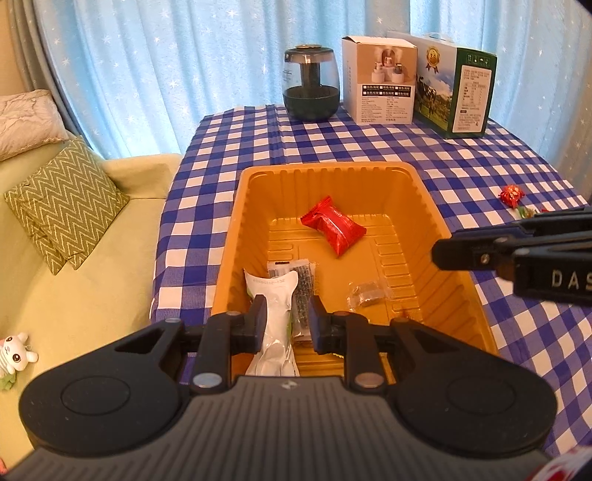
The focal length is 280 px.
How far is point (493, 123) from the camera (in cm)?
54.5
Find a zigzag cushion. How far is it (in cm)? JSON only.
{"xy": [73, 201], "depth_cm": 75.3}
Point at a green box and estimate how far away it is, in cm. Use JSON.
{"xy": [455, 77], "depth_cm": 38.6}
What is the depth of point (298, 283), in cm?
25.5
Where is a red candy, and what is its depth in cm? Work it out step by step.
Location: (342, 232)
Edge pixels: (313, 207), (353, 244)
Apparent size = sqrt((353 - 313)^2 + (244 - 207)^2) = 54 px
Actual size: about 6.3 cm
Distance from the camera = focal length * actual size / apparent size = 280 * 6.3 / 54 = 32.7 cm
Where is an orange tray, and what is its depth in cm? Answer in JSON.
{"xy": [385, 197], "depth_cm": 33.3}
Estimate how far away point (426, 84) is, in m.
0.477
